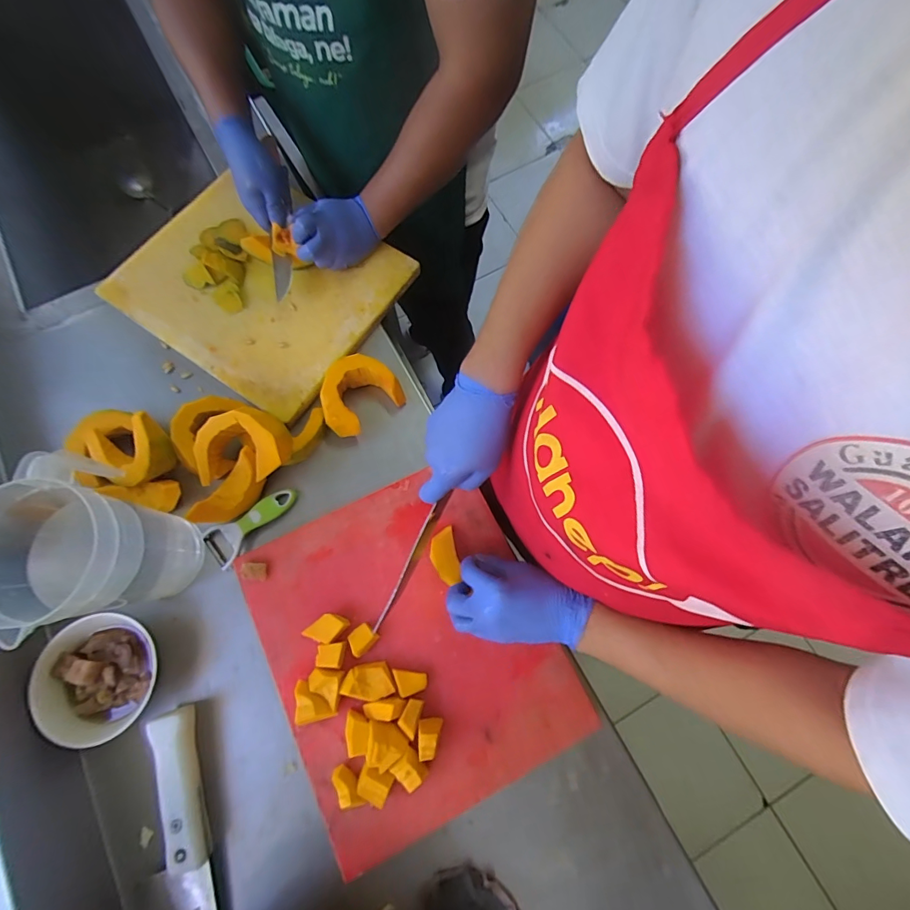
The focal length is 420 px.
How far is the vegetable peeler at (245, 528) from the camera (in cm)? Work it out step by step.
Endpoints: (218, 563), (294, 490)
Actual size ≈ 14.7 cm
Apparent size = √((294 − 218)² + (563 − 490)²) = 105 px
Distance = focal length × actual size ÷ apparent size = 420 × 14.7 ÷ 105 = 58.8 cm
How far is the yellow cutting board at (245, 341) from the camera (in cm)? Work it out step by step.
Endpoints: (171, 220), (355, 351)
Actual size ≈ 36.7 cm
Apparent size = √((355 − 171)² + (351 − 220)²) = 226 px
Distance = focal length × actual size ÷ apparent size = 420 × 36.7 ÷ 226 = 68.2 cm
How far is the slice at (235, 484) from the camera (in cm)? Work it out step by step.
Endpoints: (251, 449), (190, 521)
Actual size ≈ 13.0 cm
Apparent size = √((251 − 190)² + (521 − 449)²) = 94 px
Distance = focal length × actual size ÷ apparent size = 420 × 13.0 ÷ 94 = 58.1 cm
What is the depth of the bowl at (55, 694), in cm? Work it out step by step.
Endpoints: (92, 614), (92, 748)
Actual size ≈ 16.6 cm
Apparent size = 748 − 614 = 134 px
Distance = focal length × actual size ÷ apparent size = 420 × 16.6 ÷ 134 = 52.0 cm
